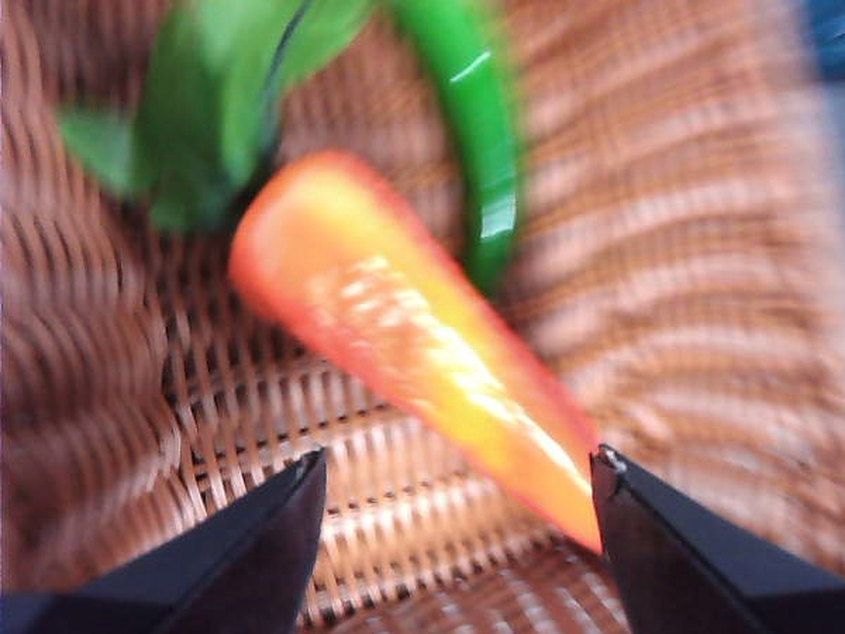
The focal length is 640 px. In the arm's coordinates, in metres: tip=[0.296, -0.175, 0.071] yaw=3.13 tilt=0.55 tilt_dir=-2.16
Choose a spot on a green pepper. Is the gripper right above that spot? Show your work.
Green pepper: pixel (455, 38)
Spot straight below the gripper: (401, 450)
Gap right in the image ≈ 0.006 m
Gap up in the image ≈ 0.106 m
Image right, in the arm's axes = (cos(yaw), sin(yaw)) = (cos(3.13), sin(3.13)) = (-1.000, 0.012)
Image up, in the arm's axes = (-sin(yaw), cos(yaw)) = (-0.012, -1.000)
Move = gap right × image right + gap up × image up = 0.006 × (-1.000, 0.012) + 0.106 × (-0.012, -1.000) = (-0.007, -0.106) m
Goal = tip + move = (0.296, -0.175) + (-0.007, -0.106) = (0.289, -0.281) m
Distance to move = √((-0.007)² + (-0.106)²) = 0.106 m
Lined up (within 0.02 m)? 0.106 ≥ 0.02, so no
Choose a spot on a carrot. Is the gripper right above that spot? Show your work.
Carrot: pixel (335, 261)
Spot straight below the gripper: (401, 450)
Gap right in the image ≈ -0.026 m
Gap up in the image ≈ 0.044 m
Image right, in the arm's axes = (cos(yaw), sin(yaw)) = (cos(3.13), sin(3.13)) = (-1.000, 0.012)
Image up, in the arm's axes = (-sin(yaw), cos(yaw)) = (-0.012, -1.000)
Move = gap right × image right + gap up × image up = -0.026 × (-1.000, 0.012) + 0.044 × (-0.012, -1.000) = (0.025, -0.044) m
Goal = tip + move = (0.296, -0.175) + (0.025, -0.044) = (0.321, -0.219) m
Distance to move = √(0.025² + (-0.044)²) = 0.051 m
Lined up (within 0.02 m)? 0.051 ≥ 0.02, so no
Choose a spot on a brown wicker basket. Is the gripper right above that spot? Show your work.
Brown wicker basket: pixel (683, 278)
Spot straight below the gripper: (401, 450)
Gap right in the image ≈ 0.077 m
Gap up in the image ≈ 0.049 m
Image right, in the arm's axes = (cos(yaw), sin(yaw)) = (cos(3.13), sin(3.13)) = (-1.000, 0.012)
Image up, in the arm's axes = (-sin(yaw), cos(yaw)) = (-0.012, -1.000)
Move = gap right × image right + gap up × image up = 0.077 × (-1.000, 0.012) + 0.049 × (-0.012, -1.000) = (-0.078, -0.048) m
Goal = tip + move = (0.296, -0.175) + (-0.078, -0.048) = (0.218, -0.223) m
Distance to move = √((-0.078)² + (-0.048)²) = 0.092 m
Lined up (within 0.02 m)? 0.092 ≥ 0.02, so no
